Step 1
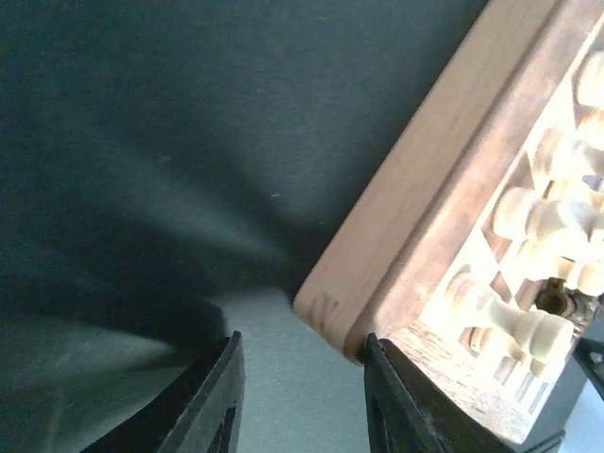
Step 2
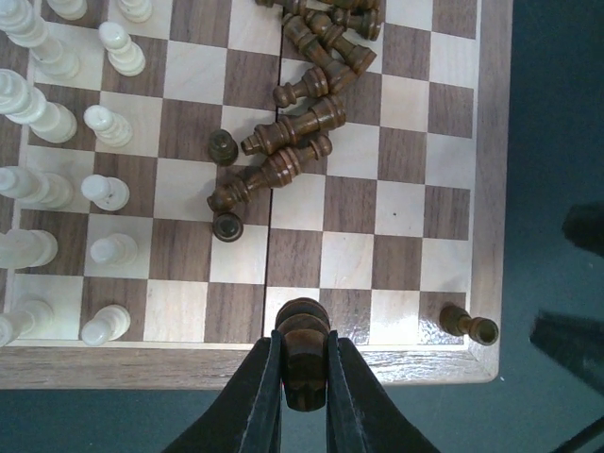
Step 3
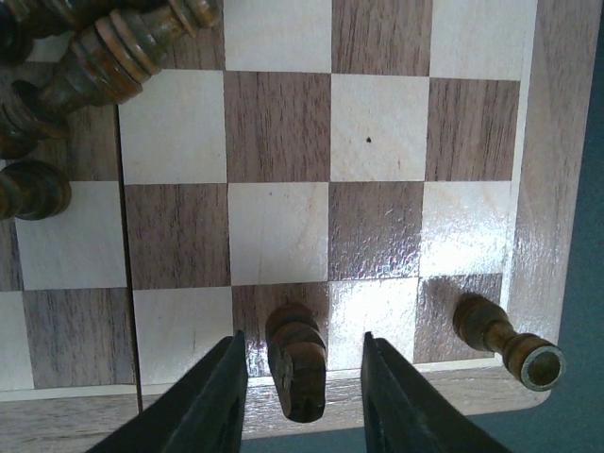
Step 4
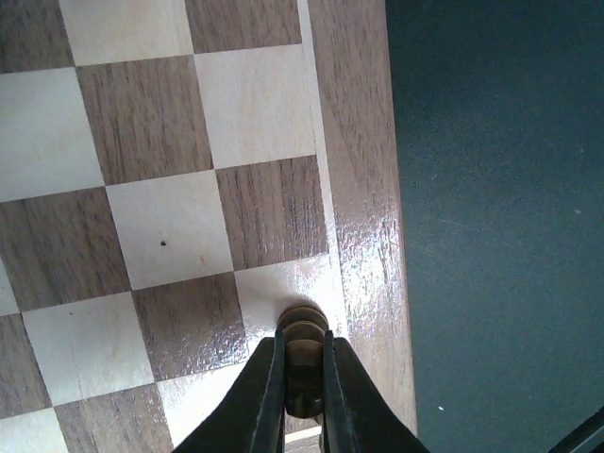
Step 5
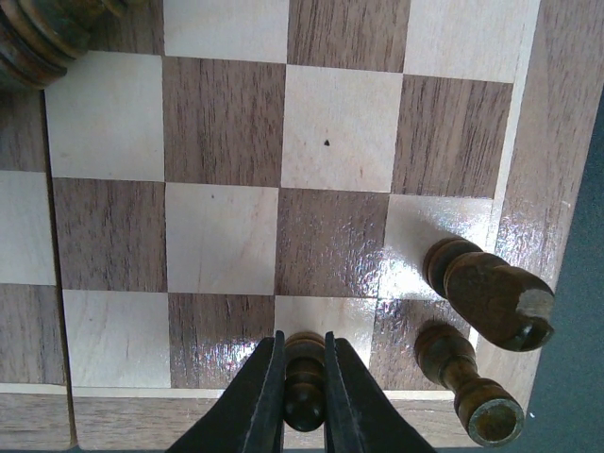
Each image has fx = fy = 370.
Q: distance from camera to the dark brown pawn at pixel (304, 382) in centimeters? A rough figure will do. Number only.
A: 8
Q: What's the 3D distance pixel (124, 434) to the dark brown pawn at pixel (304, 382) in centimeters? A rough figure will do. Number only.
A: 7
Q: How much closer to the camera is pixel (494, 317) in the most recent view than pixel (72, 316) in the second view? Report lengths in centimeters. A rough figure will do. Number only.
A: 10
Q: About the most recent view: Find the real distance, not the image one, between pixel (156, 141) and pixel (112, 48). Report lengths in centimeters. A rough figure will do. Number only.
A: 2
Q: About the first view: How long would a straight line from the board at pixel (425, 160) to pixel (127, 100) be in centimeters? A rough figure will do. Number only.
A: 7
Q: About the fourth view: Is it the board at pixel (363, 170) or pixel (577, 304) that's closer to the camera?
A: board at pixel (363, 170)
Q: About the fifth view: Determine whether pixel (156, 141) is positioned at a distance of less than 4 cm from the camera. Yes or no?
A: No.
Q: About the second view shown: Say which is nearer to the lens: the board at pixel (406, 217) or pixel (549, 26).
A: board at pixel (406, 217)
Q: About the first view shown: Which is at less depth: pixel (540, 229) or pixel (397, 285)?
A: pixel (397, 285)
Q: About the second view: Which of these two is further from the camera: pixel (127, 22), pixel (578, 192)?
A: pixel (578, 192)
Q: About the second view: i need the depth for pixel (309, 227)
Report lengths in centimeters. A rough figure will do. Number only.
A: 20
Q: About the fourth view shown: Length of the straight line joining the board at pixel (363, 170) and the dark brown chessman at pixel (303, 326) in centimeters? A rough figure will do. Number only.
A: 5
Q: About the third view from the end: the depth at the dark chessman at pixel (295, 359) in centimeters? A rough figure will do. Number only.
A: 9
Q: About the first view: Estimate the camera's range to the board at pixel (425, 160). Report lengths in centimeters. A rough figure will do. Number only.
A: 10
